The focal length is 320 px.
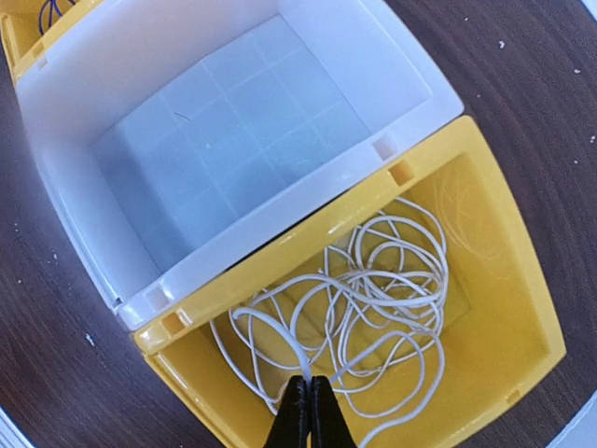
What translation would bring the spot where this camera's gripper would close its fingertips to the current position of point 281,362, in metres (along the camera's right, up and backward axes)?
(-0.014, -0.028, -0.081)

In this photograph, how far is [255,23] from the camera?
162 millimetres

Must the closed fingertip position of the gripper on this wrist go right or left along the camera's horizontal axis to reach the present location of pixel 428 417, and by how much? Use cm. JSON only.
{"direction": "right", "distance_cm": 5.6}

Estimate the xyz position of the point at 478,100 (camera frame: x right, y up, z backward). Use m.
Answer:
(0.114, 0.079, -0.174)

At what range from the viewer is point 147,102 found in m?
0.166

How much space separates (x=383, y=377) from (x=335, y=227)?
0.125 meters

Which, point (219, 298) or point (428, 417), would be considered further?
point (428, 417)

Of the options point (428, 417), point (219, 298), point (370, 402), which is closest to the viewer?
point (219, 298)

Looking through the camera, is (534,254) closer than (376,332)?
Yes

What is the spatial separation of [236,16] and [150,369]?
0.219 metres

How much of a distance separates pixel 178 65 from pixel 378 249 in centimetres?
15.4

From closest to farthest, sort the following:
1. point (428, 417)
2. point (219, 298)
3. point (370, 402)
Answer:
1. point (219, 298)
2. point (428, 417)
3. point (370, 402)

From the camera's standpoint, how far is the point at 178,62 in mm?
153

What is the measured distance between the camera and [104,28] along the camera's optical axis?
9.4 centimetres

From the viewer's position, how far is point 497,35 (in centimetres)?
17.3

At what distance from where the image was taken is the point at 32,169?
0.166m

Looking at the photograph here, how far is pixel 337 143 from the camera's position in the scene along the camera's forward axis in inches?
6.72

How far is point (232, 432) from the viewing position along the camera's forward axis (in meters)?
0.134

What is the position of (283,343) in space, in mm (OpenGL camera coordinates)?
(-11, -69, -172)

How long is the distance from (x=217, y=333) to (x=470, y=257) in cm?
14.3

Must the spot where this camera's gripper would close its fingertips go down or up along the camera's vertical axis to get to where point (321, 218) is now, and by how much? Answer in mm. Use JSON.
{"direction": "up", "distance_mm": 55}

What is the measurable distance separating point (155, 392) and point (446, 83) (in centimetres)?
23.5

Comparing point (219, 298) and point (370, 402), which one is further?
point (370, 402)

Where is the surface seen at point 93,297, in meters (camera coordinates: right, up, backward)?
(-0.137, -0.049, -0.172)

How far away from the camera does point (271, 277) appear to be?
9.6cm

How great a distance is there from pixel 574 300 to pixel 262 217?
25.6 centimetres

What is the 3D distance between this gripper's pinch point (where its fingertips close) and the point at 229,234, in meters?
0.056
